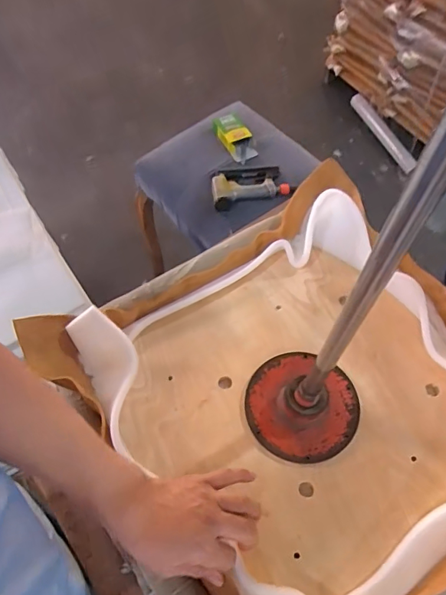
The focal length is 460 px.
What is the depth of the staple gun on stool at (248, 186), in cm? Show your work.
Opposite edges: (213, 203), (295, 187)
Actual size across the line of sight ≈ 23.3 cm
Size in pixels = sqrt((295 - 213)^2 + (203 - 187)^2) = 84 px
Distance = focal length * actual size / size in pixels = 460 * 23.3 / 84 = 127.6 cm
